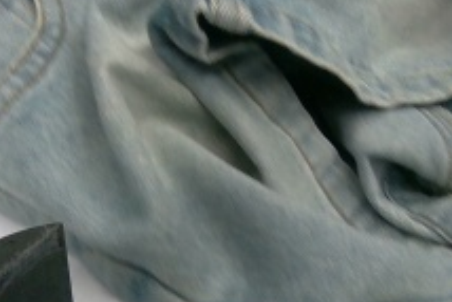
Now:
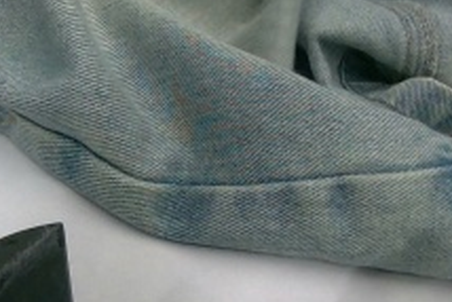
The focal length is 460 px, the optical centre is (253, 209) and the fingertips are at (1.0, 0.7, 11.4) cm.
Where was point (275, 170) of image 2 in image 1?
[321, 301]
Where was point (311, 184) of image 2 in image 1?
out of view
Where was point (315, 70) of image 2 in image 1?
[364, 184]
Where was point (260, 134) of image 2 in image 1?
[307, 269]
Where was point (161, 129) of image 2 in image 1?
[219, 261]
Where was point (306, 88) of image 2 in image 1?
[346, 231]
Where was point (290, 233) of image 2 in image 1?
out of view
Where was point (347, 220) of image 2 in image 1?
out of view
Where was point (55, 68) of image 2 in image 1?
[128, 207]
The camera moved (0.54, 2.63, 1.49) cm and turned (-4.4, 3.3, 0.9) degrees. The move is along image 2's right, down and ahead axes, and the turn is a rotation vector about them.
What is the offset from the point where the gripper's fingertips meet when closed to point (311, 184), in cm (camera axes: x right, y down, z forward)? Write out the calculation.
Same point in image 1: out of view, so can't triangulate
Depth by eye ≈ 13.2 cm
Right of the camera = (x − centre x) × depth / focal length = (311 − 253) × 13.2 / 460 = 1.7 cm
Down from the camera = (y − centre y) × depth / focal length = (184 − 209) × 13.2 / 460 = -0.7 cm
Offset = (right, down, depth) − fingertips = (1.7, -0.7, 13.2) − (1.0, 0.7, 11.4) = (0.7, -1.4, 1.8) cm
Is that point where the fingertips would close? no
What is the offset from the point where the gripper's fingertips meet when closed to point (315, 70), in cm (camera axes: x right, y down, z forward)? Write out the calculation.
Same point in image 1: (364, 184)
Lens distortion: small
With the camera's turn undone = (364, 184) rotated by (4.4, -3.3, -0.9) degrees = (336, 147)
Parallax in y = 147 − 70 = 77 px
Pixels from centre = 147 − 209 = -62 px
Depth = (focal length × move down − pixels from centre × move ahead) / parallax = (460 × 2.63 − (-62) × 1.49) / 77 = (1209.8 − (-92.38)) / 77 = 1302.18 / 77 = 16.9 cm
Right of the camera = (x − centre x) × depth / focal length = (315 − 253) × 16.9 / 460 = 2.3 cm
Down from the camera = (y − centre y) × depth / focal length = (70 − 209) × 16.9 / 460 = -5.1 cm
Offset = (right, down, depth) − fingertips = (2.3, -5.1, 16.9) − (1.0, 0.7, 11.4) = (1.3, -5.8, 5.5) cm
Is that point where the fingertips would close? no
